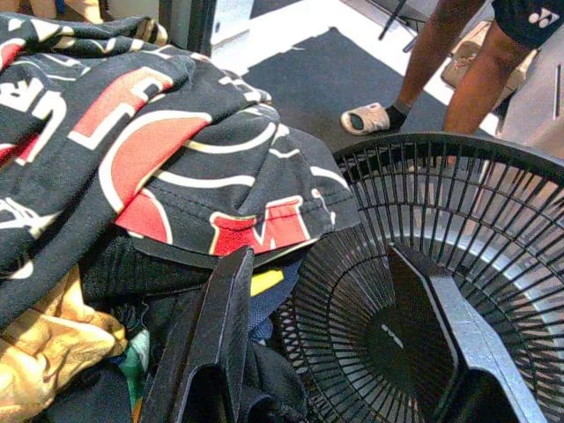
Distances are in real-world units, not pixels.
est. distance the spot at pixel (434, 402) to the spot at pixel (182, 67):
188mm
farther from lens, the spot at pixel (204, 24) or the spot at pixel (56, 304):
the spot at pixel (204, 24)
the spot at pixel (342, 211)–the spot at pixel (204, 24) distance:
959mm
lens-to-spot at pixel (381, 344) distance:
310mm
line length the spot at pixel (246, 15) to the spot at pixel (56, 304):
1144mm
